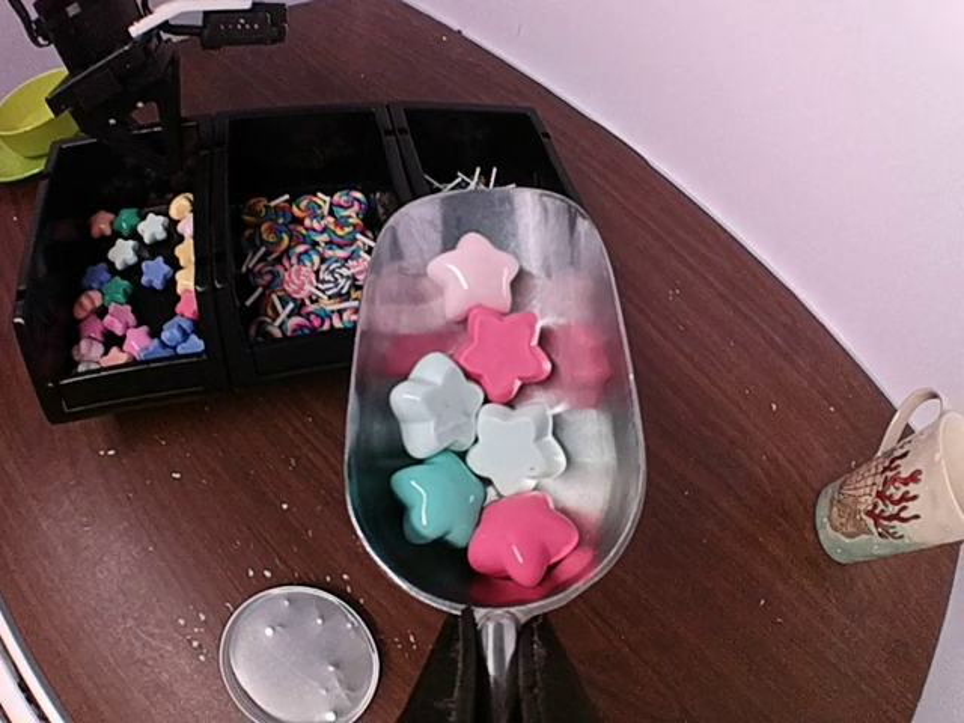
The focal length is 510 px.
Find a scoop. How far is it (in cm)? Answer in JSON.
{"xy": [564, 282], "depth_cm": 11.9}
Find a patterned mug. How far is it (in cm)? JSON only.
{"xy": [895, 505], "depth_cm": 27.4}
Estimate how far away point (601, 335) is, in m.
0.109
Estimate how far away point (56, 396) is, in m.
0.214
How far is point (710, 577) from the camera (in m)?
0.315
